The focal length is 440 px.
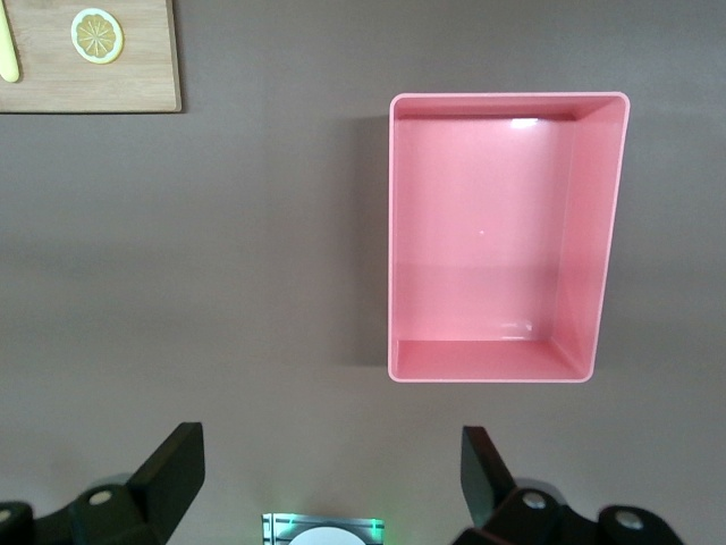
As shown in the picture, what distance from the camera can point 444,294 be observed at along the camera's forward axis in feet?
1.95

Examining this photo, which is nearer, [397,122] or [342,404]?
[397,122]

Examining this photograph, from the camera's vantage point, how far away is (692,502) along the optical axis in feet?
2.20

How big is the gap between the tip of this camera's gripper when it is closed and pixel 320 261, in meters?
0.44

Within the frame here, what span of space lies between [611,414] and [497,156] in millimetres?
412

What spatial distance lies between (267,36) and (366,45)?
120 millimetres

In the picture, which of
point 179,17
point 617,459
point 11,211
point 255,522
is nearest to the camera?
point 179,17

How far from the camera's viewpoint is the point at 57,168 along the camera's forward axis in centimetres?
56.8

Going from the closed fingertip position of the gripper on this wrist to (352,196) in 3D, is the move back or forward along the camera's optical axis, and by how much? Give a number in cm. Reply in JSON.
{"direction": "forward", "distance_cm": 40.2}

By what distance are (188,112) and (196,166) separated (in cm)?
6.5

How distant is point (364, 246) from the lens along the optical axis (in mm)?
582

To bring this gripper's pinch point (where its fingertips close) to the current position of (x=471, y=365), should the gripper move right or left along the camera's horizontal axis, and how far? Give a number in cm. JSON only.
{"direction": "right", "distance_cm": 14.3}

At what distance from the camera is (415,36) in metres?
0.52

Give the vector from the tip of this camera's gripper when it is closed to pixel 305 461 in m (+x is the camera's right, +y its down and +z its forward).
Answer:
(-0.082, 0.228, 0.509)

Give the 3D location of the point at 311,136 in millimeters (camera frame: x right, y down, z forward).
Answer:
(-68, -172, 548)

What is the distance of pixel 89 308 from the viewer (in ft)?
2.03

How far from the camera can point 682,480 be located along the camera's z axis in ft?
2.17

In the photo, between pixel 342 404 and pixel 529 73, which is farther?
pixel 342 404

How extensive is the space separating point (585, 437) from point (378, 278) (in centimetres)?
39.3

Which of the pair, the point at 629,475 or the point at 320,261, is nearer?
the point at 320,261

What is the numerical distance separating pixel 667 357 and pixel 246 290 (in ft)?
1.95

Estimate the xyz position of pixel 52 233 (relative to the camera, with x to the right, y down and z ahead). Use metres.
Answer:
(-0.425, -0.056, 0.591)

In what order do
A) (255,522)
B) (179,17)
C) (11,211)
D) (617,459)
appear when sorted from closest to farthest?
(179,17), (11,211), (617,459), (255,522)

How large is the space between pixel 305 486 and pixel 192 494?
60.7cm

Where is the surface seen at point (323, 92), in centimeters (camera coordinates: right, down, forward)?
(-5.1, -22.2, 53.4)

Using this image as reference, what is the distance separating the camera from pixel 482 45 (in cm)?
51.5

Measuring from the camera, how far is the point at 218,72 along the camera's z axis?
532 millimetres
